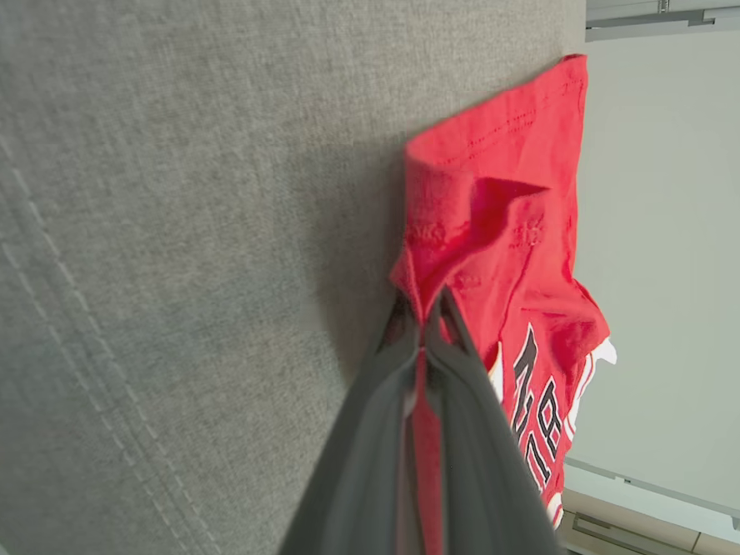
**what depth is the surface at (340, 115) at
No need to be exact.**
107mm

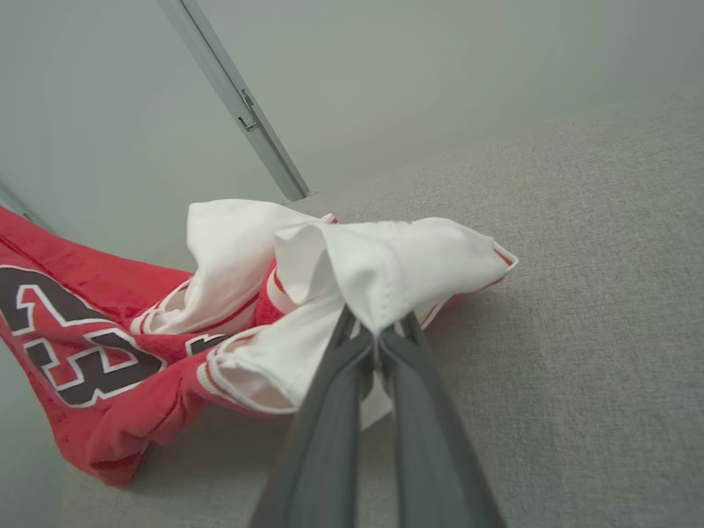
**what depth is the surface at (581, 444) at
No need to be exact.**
144mm

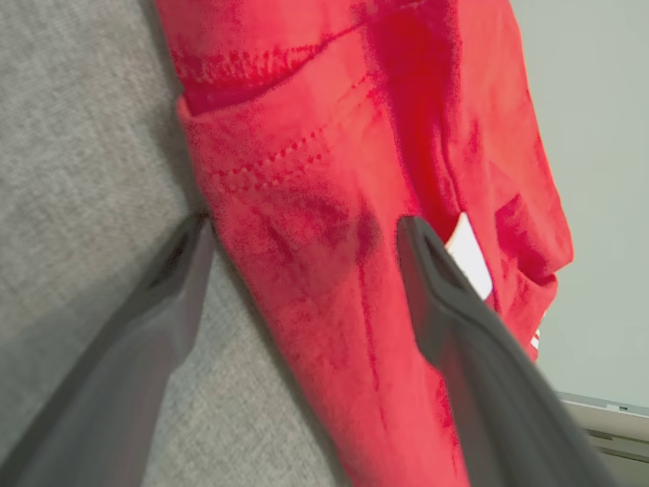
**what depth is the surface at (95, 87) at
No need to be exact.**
70mm

